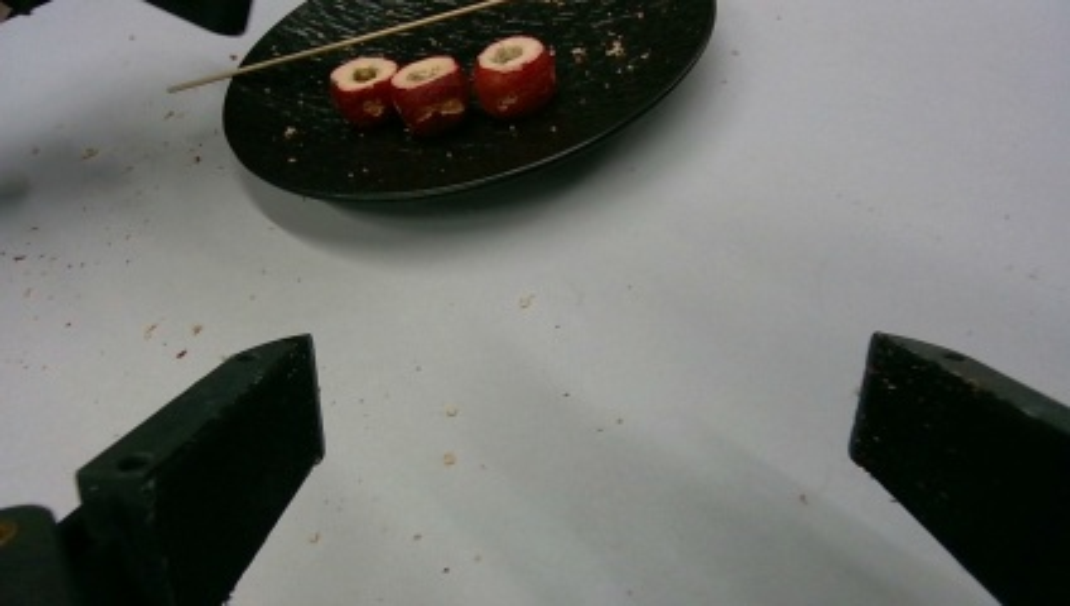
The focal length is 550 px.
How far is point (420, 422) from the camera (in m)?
0.149
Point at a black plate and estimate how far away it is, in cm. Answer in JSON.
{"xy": [629, 44], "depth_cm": 21.7}
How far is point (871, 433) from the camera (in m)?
0.086
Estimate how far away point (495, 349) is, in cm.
15.9
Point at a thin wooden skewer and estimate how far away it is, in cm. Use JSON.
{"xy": [316, 49], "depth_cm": 25.9}
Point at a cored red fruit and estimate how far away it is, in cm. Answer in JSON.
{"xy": [513, 82], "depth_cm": 19.4}
